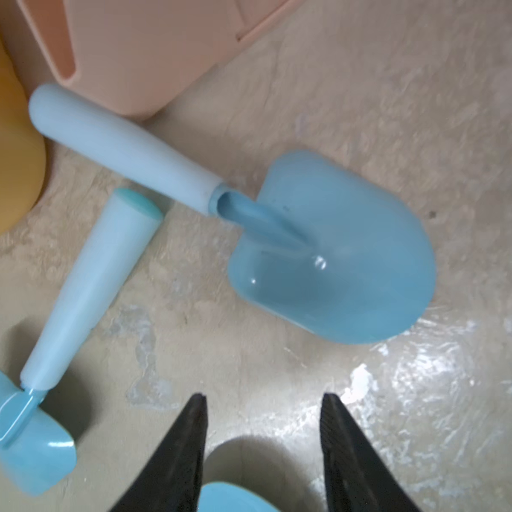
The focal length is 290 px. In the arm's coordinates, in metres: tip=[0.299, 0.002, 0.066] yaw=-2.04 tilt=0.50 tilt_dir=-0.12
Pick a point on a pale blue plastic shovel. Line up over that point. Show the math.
Pale blue plastic shovel: pixel (33, 445)
Spot straight below the gripper: (284, 360)
Error right in the picture ≈ -0.134 m
Error up in the picture ≈ -0.047 m
Picture right, in the arm's axes = (cos(yaw), sin(yaw)) = (cos(-2.04), sin(-2.04)) = (-0.452, -0.892)
Picture up, in the arm's axes = (-sin(yaw), cos(yaw)) = (0.892, -0.452)
Move = error right × picture right + error up × picture up = -0.134 × (-0.452, -0.892) + (-0.047) × (0.892, -0.452) = (0.019, 0.141) m
Target = tip + move = (0.299, 0.002) + (0.019, 0.141) = (0.318, 0.143) m
Length of the move = √(0.019² + 0.141²) = 0.142 m
Lined up before moving (within 0.02 m)? 0.142 ≥ 0.02, so no
